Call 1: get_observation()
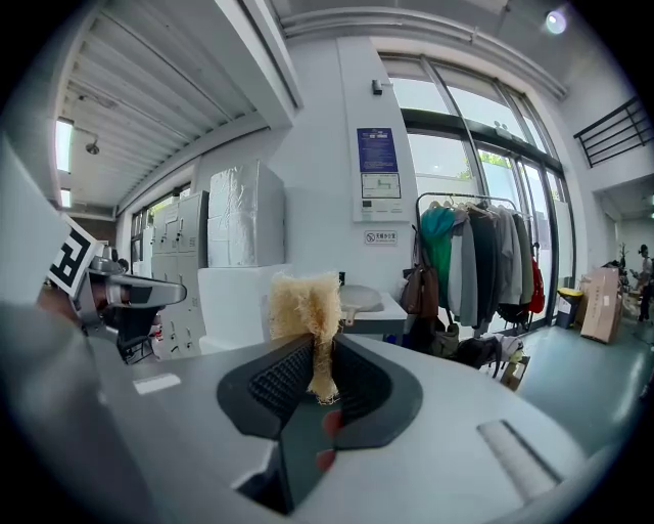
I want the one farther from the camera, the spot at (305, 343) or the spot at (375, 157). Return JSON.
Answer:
{"answer": "spot at (375, 157)"}
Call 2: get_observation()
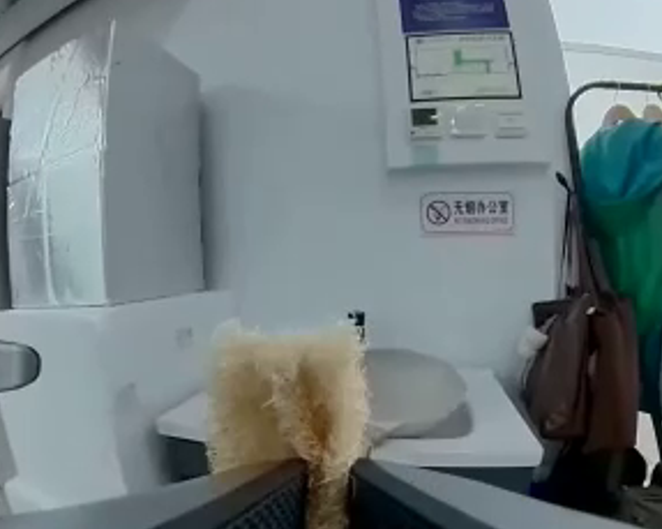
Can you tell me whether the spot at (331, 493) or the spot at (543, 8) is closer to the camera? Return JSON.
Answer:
{"answer": "spot at (331, 493)"}
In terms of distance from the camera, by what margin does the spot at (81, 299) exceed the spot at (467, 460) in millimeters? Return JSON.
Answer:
{"answer_mm": 192}
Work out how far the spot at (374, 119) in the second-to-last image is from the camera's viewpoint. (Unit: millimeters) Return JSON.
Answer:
{"answer_mm": 1073}
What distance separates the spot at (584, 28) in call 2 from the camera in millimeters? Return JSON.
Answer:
{"answer_mm": 1093}
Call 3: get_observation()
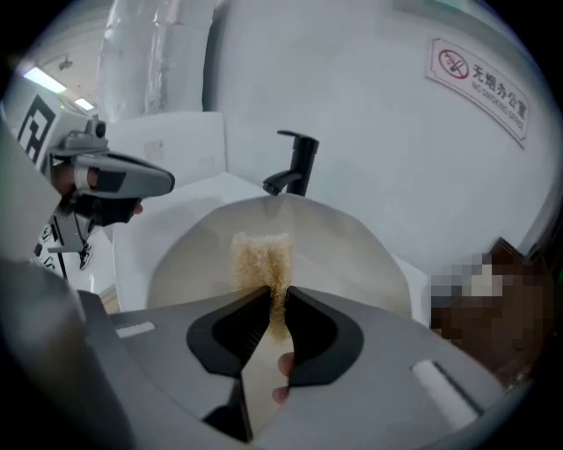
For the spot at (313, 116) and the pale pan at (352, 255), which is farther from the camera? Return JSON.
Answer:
{"answer": "spot at (313, 116)"}
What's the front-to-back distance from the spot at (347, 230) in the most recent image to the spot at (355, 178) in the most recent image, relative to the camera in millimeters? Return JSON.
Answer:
{"answer_mm": 55}
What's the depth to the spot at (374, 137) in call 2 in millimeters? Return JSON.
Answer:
{"answer_mm": 957}
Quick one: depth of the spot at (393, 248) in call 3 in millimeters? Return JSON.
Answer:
{"answer_mm": 253}
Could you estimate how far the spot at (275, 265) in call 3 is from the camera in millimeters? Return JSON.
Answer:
{"answer_mm": 107}
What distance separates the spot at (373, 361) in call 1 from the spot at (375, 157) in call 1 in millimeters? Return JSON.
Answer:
{"answer_mm": 1405}
